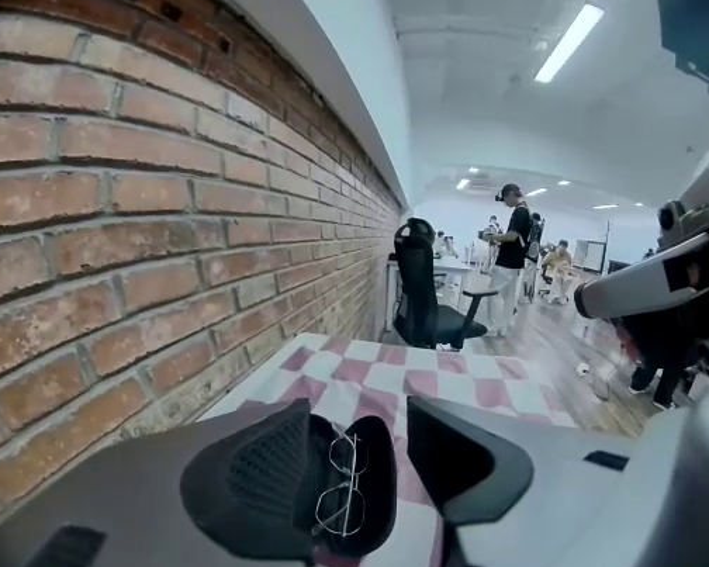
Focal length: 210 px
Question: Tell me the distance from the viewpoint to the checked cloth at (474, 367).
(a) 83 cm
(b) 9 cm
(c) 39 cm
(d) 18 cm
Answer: (c) 39 cm

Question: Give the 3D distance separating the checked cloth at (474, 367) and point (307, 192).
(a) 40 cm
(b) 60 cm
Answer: (b) 60 cm

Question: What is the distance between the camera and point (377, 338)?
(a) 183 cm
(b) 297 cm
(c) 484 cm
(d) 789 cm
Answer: (a) 183 cm

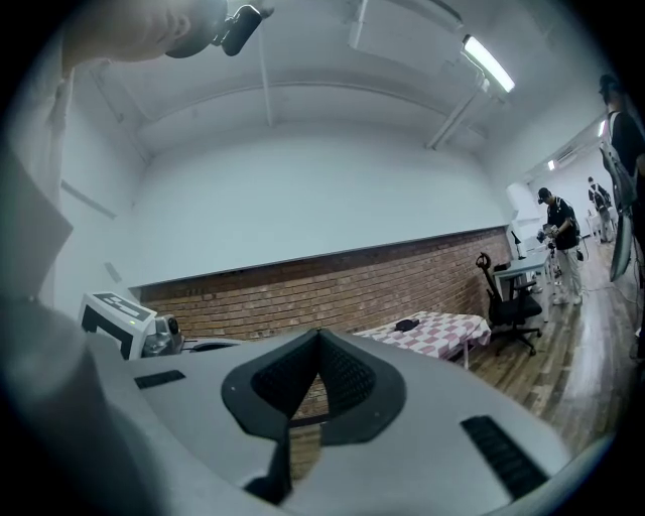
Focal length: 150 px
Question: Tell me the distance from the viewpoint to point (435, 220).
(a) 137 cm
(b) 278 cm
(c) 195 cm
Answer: (a) 137 cm

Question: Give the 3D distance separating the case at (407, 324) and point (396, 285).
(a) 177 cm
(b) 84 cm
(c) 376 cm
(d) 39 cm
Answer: (d) 39 cm

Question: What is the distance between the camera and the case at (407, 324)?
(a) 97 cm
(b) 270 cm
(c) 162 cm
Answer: (a) 97 cm

